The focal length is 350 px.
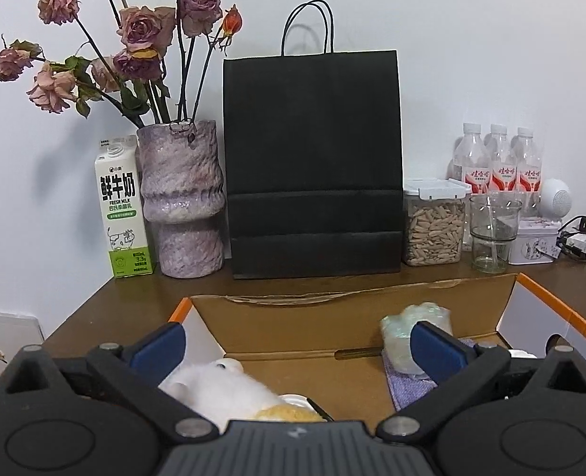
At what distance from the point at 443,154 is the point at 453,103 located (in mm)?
98

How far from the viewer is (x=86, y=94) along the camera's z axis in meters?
0.420

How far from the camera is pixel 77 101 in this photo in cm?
40.5

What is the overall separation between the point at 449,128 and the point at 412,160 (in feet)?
0.315

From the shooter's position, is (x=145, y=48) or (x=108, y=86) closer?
(x=145, y=48)

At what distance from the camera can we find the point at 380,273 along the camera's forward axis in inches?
20.62

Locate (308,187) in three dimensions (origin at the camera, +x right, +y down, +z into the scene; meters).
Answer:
(0.022, -0.072, 0.502)

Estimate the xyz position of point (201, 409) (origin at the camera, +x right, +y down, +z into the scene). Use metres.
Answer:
(-0.054, 0.101, 0.185)

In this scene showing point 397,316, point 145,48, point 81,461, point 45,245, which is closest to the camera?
point 81,461

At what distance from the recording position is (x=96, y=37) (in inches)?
21.08

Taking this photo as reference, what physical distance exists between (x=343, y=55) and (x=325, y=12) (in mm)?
152

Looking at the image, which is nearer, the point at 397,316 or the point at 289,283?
the point at 397,316

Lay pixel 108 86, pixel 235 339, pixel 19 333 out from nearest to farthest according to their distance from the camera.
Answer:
pixel 235 339
pixel 108 86
pixel 19 333

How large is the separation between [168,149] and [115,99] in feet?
0.403

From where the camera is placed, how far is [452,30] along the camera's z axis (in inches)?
20.39

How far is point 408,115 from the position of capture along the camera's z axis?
0.571 m

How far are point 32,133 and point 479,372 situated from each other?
2.763ft

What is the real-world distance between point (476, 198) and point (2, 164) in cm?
99.2

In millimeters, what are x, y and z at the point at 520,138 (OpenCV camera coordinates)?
(429, -189, 550)

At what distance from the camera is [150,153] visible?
48.1 cm

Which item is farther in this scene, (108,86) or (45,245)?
(45,245)

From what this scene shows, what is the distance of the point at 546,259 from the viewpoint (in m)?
0.493

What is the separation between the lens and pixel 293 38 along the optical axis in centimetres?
53.9
